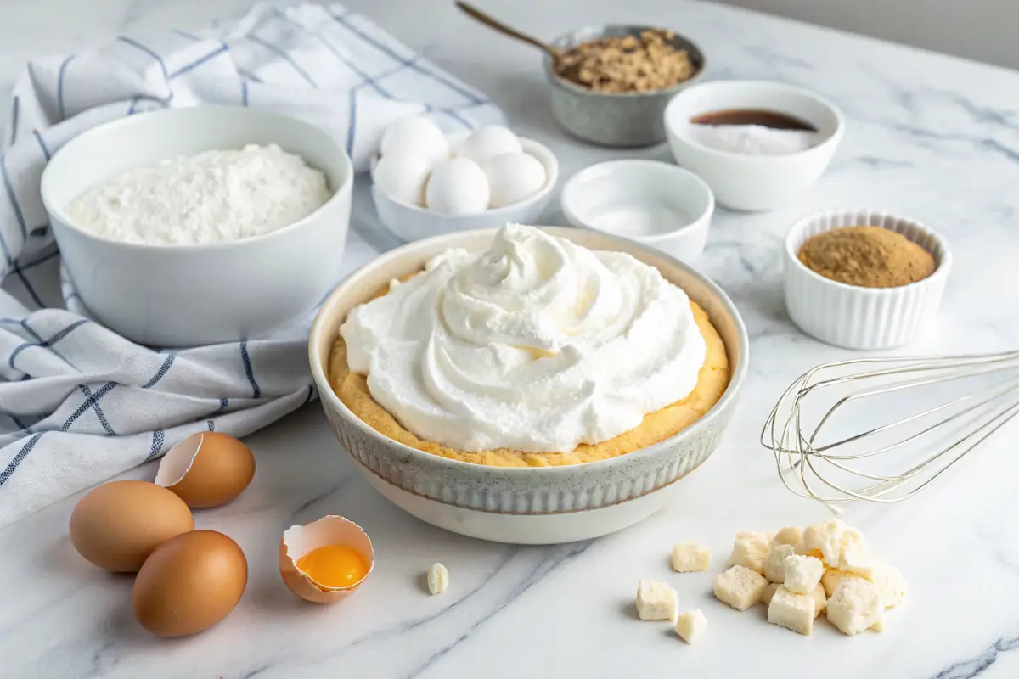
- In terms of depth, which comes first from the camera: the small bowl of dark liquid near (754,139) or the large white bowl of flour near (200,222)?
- The large white bowl of flour.
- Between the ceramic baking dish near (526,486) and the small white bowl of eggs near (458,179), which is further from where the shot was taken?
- The small white bowl of eggs.
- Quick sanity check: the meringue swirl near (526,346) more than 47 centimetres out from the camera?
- Yes.
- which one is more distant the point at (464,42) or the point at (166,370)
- The point at (464,42).
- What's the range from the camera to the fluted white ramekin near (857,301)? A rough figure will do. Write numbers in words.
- Ninety-seven centimetres.
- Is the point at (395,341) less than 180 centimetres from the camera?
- Yes.
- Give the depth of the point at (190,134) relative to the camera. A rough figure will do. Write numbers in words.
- One hundred five centimetres.
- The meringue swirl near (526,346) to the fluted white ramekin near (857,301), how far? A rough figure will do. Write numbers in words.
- Twenty-four centimetres.
